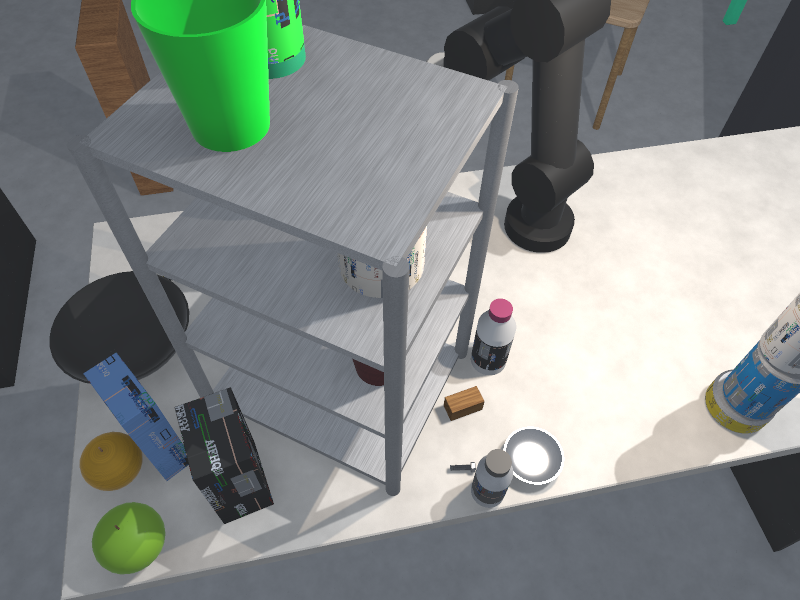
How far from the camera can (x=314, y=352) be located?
762 mm

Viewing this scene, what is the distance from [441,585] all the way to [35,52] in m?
2.703

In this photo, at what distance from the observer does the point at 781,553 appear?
1.620 meters

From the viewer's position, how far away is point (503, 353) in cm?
88.6

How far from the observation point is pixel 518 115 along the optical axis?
101.41 inches

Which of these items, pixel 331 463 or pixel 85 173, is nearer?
pixel 85 173

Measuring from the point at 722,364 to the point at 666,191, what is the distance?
35.2 cm

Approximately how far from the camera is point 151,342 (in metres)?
0.951

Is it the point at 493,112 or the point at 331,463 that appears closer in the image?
the point at 493,112

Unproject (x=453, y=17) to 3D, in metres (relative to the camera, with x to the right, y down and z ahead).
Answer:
(0.246, -1.298, 2.967)

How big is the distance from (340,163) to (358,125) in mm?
47

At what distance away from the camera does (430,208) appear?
48.6 centimetres

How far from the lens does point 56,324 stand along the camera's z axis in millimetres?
909

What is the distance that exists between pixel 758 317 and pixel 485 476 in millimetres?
541

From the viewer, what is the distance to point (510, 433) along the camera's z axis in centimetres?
88.1

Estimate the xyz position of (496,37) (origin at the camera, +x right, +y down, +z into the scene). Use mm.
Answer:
(132, -358, 881)

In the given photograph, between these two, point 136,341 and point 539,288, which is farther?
point 539,288
